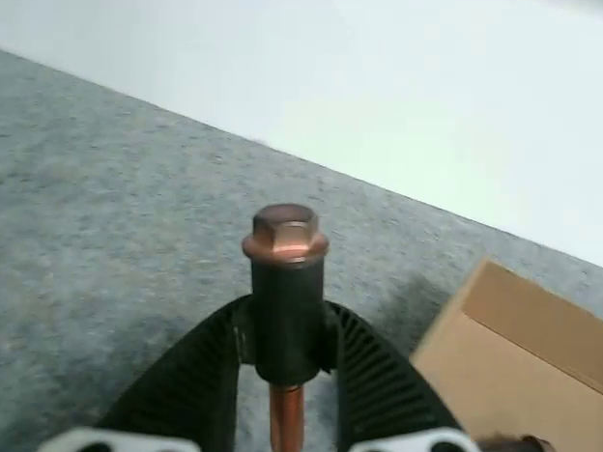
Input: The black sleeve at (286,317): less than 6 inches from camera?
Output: yes
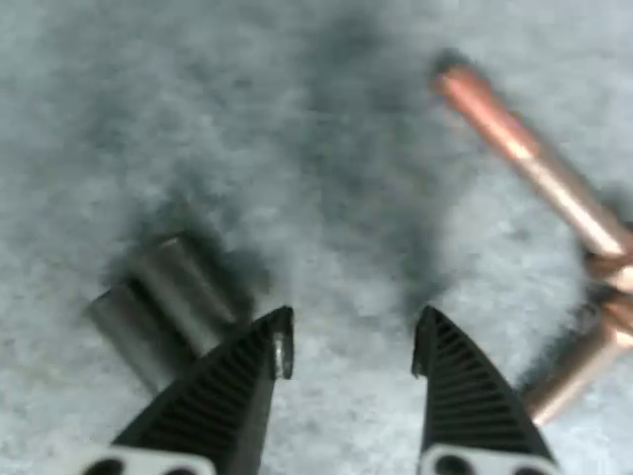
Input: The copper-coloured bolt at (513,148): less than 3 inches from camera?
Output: no
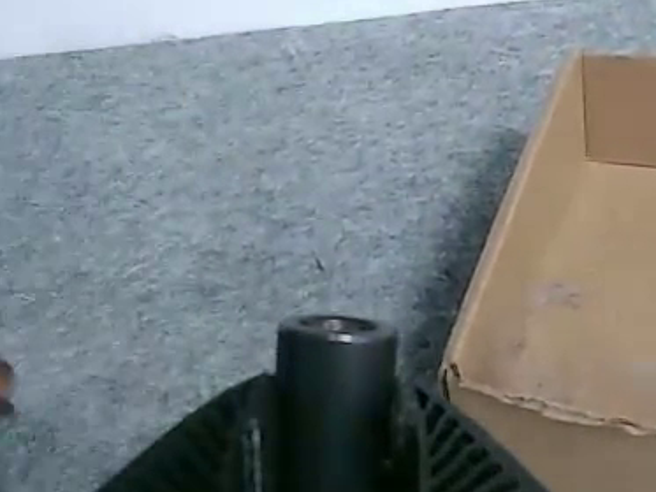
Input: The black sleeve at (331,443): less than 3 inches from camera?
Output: no
